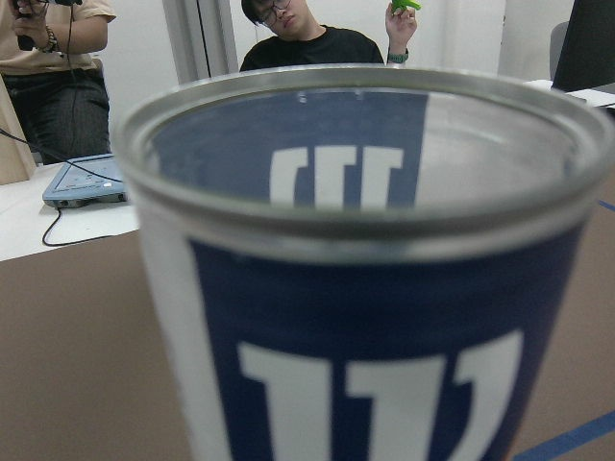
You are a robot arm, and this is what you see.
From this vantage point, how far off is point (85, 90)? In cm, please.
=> 135.2 centimeters
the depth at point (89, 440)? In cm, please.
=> 28.6 centimeters
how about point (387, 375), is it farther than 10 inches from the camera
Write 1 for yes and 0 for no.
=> 0
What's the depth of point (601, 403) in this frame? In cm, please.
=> 28.1 centimeters
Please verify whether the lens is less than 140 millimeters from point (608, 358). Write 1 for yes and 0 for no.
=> 0
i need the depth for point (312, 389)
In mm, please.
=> 156 millimeters
